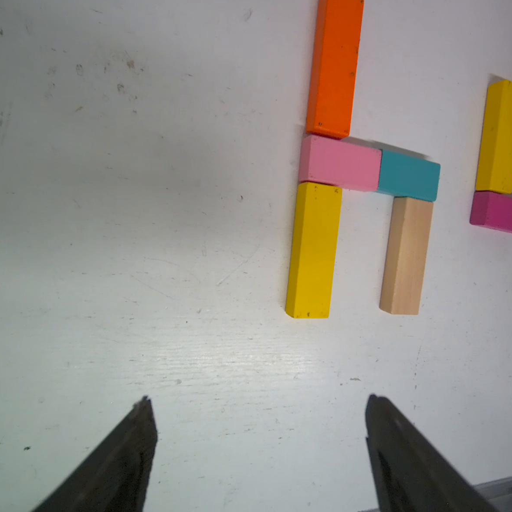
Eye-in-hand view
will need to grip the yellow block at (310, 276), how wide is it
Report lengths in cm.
3.2 centimeters.

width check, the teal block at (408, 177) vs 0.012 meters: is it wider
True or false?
True.

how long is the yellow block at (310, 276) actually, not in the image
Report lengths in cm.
8.8 centimeters.

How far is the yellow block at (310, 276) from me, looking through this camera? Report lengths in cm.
20.6 centimeters.

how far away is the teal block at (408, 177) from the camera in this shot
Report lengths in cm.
22.5 centimeters.

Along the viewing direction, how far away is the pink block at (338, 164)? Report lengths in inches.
8.0 inches.

